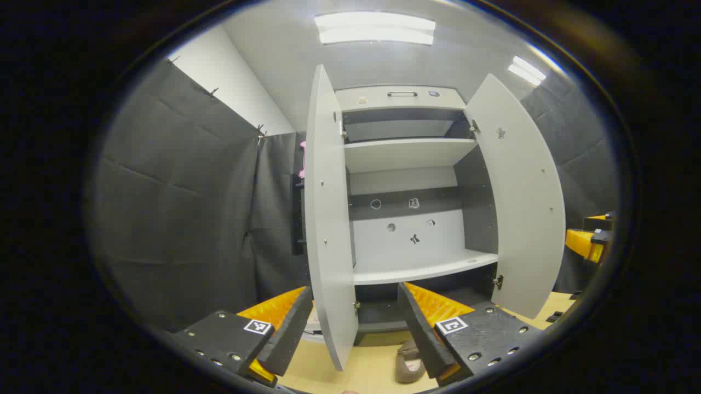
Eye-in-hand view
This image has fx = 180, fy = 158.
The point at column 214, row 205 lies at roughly 80 centimetres from the camera.
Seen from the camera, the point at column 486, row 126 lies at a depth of 40 centimetres.
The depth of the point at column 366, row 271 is 55 centimetres.
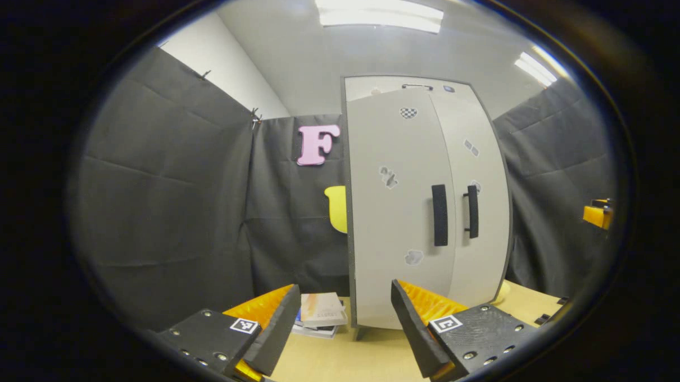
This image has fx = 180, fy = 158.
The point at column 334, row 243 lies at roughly 108 centimetres from the camera.
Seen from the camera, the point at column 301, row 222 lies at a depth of 111 centimetres.
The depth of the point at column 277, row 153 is 123 centimetres.
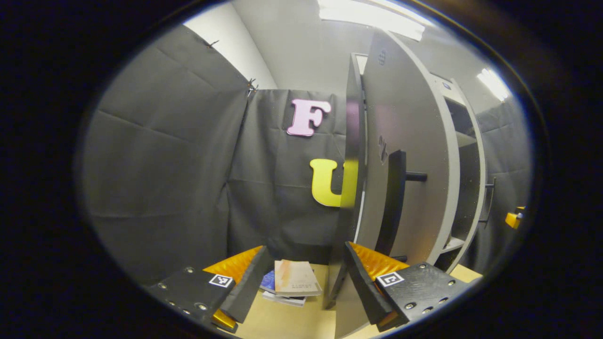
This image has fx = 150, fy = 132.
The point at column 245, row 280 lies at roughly 7 centimetres from the camera.
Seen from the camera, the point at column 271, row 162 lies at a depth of 101 centimetres.
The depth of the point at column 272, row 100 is 111 centimetres.
